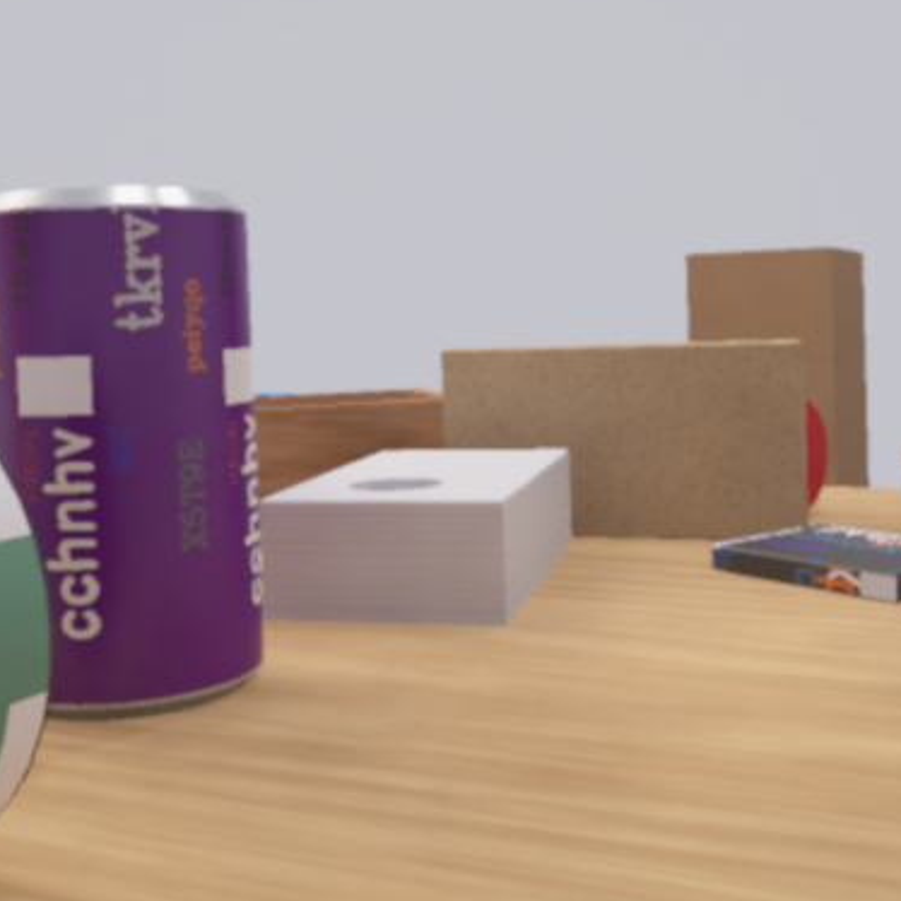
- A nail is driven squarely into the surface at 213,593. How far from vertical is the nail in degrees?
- About 90°.
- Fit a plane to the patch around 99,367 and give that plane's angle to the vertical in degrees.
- About 0°.
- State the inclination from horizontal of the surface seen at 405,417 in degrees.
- About 90°.
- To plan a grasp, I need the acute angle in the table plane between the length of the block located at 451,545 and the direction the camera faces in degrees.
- About 14°.
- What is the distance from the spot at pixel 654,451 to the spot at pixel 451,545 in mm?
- About 150 mm.
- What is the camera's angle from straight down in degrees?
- About 84°.
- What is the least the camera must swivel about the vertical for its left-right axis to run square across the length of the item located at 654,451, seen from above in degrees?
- About 71°.
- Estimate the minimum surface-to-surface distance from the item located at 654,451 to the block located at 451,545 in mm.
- About 12 mm.
